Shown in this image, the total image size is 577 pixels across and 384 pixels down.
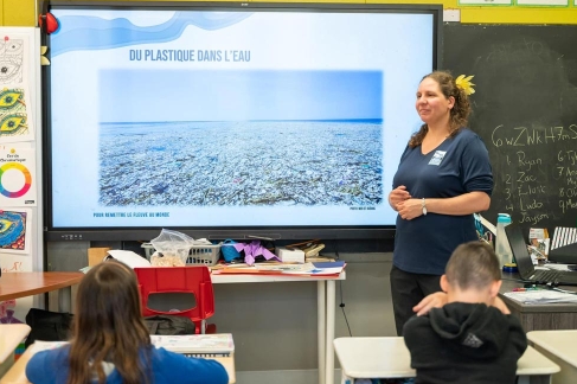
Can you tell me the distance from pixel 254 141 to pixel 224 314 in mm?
1033

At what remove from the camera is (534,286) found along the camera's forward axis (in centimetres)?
337

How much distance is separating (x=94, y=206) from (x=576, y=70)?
290 centimetres

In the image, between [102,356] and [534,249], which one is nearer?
[102,356]

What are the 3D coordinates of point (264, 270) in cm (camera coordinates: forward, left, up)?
(375, 12, -40)

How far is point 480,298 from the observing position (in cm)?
215

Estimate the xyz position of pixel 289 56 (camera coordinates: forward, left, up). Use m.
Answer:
(4.06, -0.01, 0.76)

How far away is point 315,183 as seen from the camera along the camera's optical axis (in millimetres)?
4095

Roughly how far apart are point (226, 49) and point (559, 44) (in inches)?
77.5

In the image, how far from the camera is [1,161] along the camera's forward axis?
3.87 metres

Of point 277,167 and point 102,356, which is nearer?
point 102,356

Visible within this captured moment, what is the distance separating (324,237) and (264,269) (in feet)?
1.53

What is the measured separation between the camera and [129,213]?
4039mm

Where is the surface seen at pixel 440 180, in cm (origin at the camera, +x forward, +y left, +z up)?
(319, -67, 5)

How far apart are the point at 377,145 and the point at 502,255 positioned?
0.91 m

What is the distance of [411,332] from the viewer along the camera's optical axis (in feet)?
6.64

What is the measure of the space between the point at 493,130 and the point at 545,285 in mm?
1189

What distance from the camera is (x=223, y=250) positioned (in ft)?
13.1

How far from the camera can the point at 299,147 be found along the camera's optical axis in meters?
4.09

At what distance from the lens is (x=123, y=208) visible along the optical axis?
4039 mm

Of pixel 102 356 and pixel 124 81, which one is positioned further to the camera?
pixel 124 81
